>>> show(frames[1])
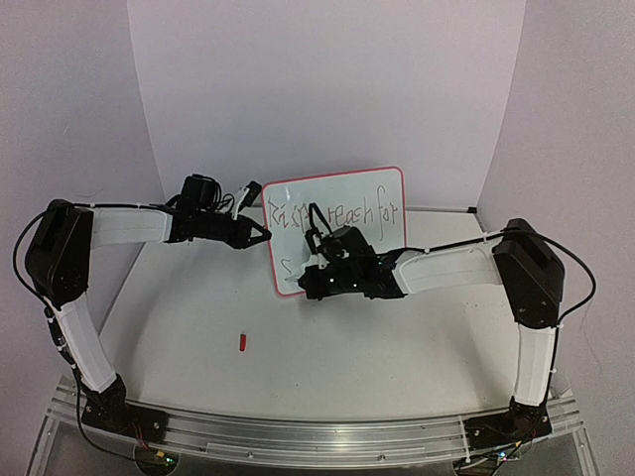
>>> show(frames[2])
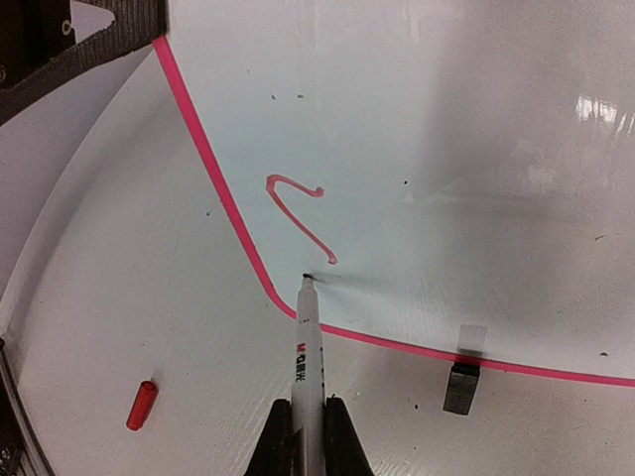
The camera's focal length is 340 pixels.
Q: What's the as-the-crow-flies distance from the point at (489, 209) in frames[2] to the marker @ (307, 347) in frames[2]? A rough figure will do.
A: ~0.07 m
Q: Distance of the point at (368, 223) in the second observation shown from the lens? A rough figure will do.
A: ~0.11 m
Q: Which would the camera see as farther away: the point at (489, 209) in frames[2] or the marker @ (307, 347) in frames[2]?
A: The marker @ (307, 347) in frames[2]
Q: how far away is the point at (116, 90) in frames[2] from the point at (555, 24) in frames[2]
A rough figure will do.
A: ~0.58 m
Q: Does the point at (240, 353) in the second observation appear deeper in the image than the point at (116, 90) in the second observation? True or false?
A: False
